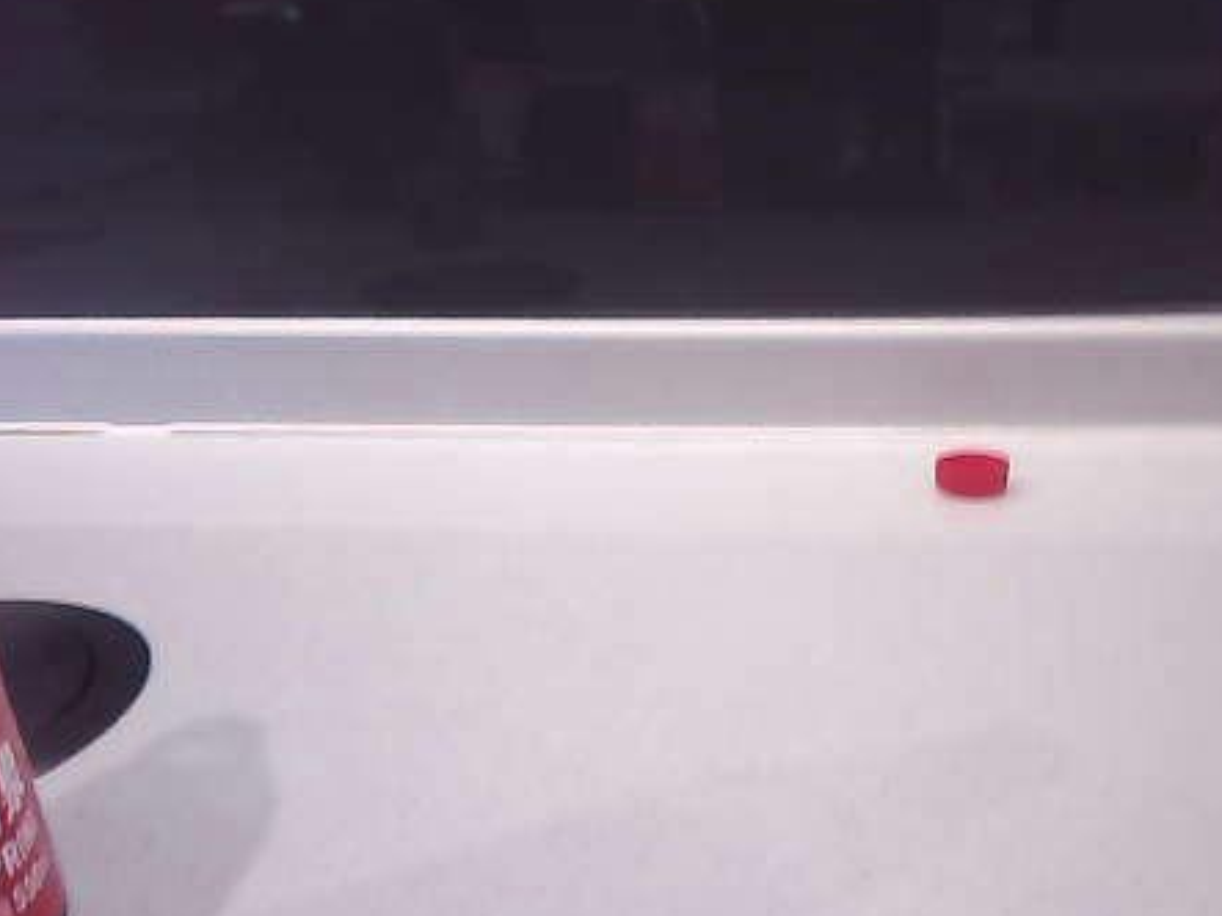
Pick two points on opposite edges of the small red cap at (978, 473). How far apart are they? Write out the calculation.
Physical span ≈ 3.2 cm
Endpoints: (936, 473), (1008, 473)
Apparent span = 1008 − 936 = 72 px
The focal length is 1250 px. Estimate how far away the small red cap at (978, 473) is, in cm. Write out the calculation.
Depth = focal length × physical span ÷ apparent span = 1250 × 3.2 ÷ 72 = 55.6 cm
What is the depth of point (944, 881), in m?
0.314
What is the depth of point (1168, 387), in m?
0.632
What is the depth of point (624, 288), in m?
0.656
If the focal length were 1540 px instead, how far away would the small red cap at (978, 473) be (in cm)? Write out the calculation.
Depth = focal length × physical span ÷ apparent span = 1540 × 3.2 ÷ 72 = 68.4 cm
